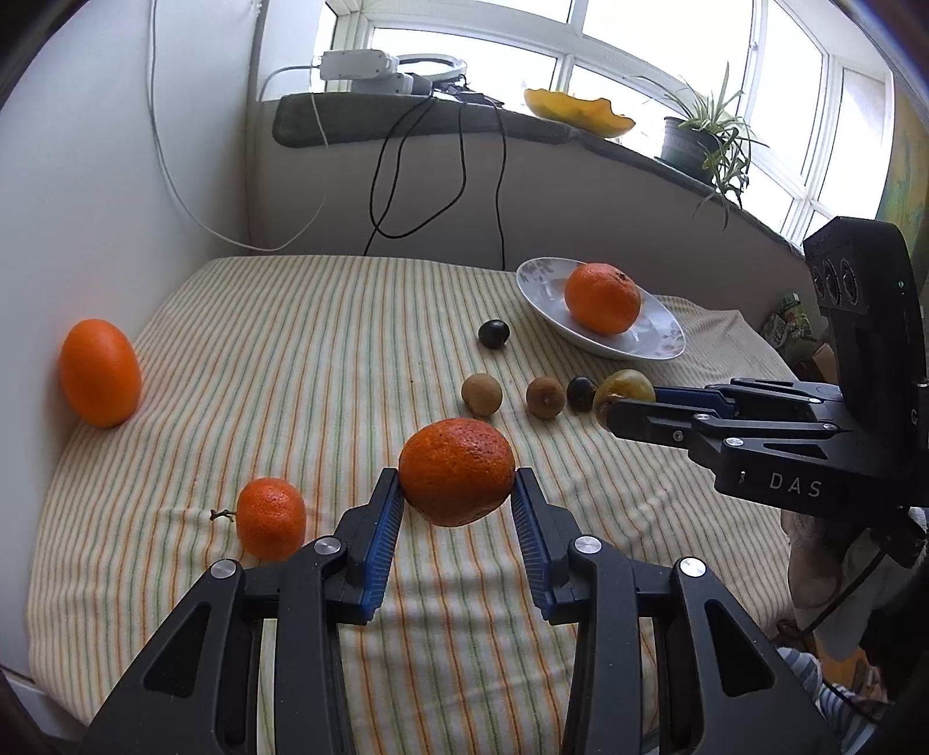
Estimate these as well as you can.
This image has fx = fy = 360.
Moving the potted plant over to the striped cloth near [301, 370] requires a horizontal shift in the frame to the left.
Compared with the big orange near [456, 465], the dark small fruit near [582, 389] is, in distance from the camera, farther.
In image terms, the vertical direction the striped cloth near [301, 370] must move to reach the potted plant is up.
